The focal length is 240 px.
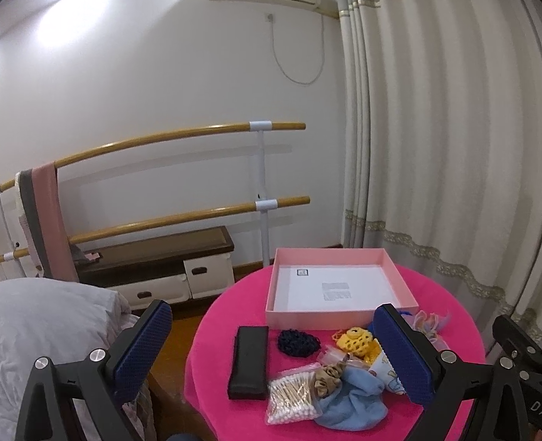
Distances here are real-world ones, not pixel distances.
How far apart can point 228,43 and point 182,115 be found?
615 mm

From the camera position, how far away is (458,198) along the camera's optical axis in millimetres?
1012

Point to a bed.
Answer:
[31,332]

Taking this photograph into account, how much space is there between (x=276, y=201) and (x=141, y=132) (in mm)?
1037

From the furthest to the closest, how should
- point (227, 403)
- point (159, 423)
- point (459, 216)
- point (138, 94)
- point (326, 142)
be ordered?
1. point (326, 142)
2. point (138, 94)
3. point (459, 216)
4. point (159, 423)
5. point (227, 403)

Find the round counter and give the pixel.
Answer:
(348, 440)

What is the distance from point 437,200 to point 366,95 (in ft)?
2.821

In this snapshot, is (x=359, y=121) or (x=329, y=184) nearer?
(x=359, y=121)

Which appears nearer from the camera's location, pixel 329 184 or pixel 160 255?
pixel 160 255

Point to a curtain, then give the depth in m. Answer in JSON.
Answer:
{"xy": [444, 139], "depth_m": 1.081}

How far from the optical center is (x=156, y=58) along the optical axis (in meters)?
1.243

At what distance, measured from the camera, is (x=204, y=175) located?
165.0 cm

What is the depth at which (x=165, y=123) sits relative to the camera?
1.434 meters

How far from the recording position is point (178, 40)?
1.244 metres

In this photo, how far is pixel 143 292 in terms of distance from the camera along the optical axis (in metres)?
1.466

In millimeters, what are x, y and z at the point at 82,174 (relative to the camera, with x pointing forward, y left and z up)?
(1333, 1333, 346)

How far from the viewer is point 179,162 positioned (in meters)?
1.563

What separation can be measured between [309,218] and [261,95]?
1.071 meters

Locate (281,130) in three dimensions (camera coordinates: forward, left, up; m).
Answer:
(1.723, -0.075, 0.666)

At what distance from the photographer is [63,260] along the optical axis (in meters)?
1.092
